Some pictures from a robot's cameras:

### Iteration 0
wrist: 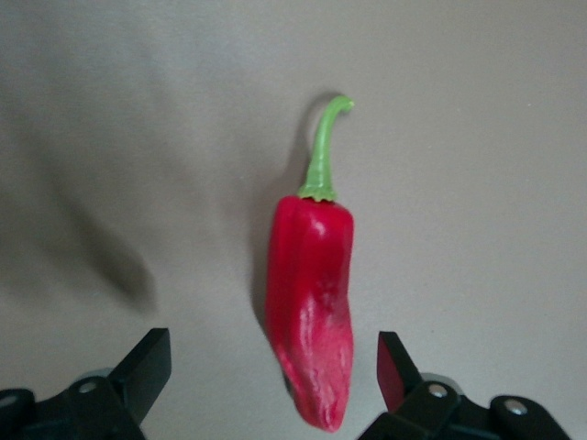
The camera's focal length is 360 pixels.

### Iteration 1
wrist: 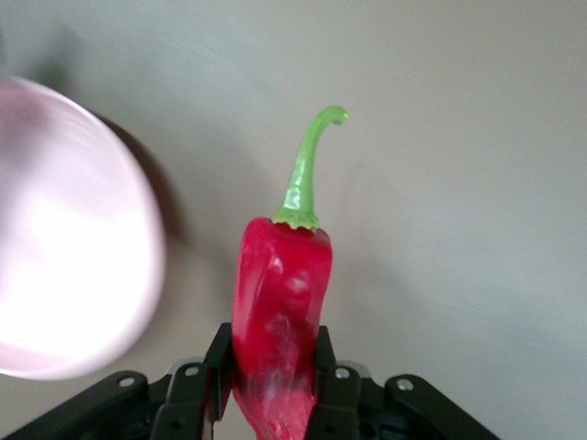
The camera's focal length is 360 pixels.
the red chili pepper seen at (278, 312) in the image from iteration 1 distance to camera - 0.121 m
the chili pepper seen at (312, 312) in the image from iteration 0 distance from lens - 0.152 m
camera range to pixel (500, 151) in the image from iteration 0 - 0.190 m
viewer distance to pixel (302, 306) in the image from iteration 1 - 0.123 m
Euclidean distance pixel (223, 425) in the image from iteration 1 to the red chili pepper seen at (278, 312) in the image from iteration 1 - 0.193 m
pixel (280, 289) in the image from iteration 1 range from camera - 0.120 m
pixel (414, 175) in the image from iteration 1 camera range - 0.231 m
